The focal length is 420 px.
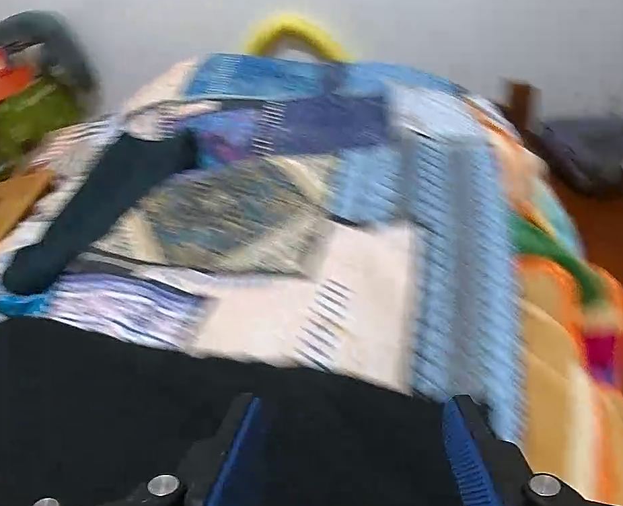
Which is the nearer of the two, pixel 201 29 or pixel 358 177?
pixel 358 177

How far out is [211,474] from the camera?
0.08 meters

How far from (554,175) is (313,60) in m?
1.00

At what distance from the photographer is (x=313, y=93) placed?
27.95 inches

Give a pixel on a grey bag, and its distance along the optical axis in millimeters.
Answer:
[597, 154], 1167 millimeters

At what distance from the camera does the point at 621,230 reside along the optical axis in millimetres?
1137

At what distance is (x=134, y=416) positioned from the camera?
23.7 centimetres

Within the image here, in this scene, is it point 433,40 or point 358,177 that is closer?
point 358,177

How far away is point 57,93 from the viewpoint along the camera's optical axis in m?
1.49

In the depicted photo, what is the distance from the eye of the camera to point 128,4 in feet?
4.43

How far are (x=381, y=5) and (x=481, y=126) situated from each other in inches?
41.70

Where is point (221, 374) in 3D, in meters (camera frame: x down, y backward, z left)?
(0.078, -0.260, 0.060)

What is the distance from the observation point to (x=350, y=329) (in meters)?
0.31

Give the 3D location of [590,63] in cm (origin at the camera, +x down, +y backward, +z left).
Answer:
(-79.0, -123.7, -105.3)

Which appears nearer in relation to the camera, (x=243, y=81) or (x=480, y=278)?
(x=480, y=278)

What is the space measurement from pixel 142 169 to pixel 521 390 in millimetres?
605

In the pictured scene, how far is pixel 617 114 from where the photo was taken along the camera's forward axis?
1.34m

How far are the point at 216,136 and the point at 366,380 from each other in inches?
20.90
